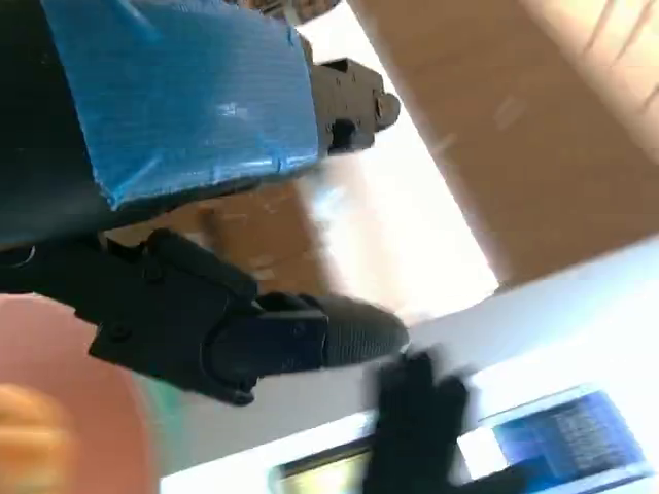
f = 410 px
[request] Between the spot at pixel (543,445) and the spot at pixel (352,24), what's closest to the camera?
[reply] The spot at pixel (543,445) is closer to the camera.
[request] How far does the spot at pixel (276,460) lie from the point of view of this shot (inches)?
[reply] Depth: 40.0 in.
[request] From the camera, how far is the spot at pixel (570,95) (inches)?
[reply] 77.6 in.
